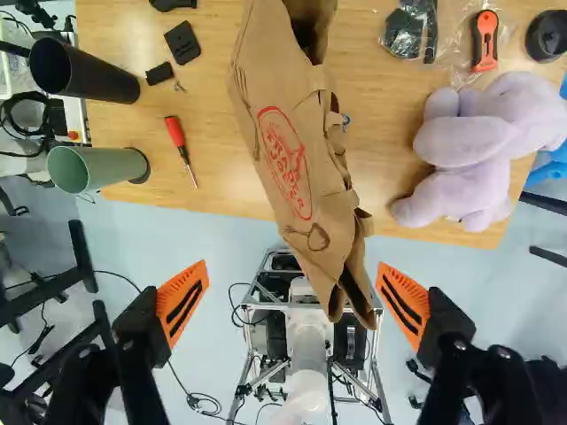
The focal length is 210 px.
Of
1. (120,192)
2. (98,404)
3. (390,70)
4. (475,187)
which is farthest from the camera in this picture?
(120,192)

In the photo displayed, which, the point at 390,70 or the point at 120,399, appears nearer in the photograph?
the point at 390,70

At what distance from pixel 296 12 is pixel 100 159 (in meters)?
0.44

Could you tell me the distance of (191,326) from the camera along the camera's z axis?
1.63 metres

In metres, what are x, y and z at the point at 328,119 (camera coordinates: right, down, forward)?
(0.035, -0.097, 0.199)

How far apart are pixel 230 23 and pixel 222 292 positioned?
145.8cm

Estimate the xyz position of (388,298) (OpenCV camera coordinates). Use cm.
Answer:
(7.3, 5.8, 15.9)

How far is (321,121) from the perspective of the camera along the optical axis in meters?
0.20

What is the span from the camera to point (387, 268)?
0.537ft

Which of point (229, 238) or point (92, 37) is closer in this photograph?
point (92, 37)

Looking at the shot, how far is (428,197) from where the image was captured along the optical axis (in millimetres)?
427

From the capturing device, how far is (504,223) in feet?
1.66

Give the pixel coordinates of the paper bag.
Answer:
[292, 159]

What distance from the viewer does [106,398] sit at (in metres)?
0.10

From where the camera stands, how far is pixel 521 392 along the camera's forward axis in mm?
82

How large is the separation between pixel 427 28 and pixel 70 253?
2306 millimetres

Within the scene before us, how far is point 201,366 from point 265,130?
2092 millimetres

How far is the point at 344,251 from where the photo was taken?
0.23 metres
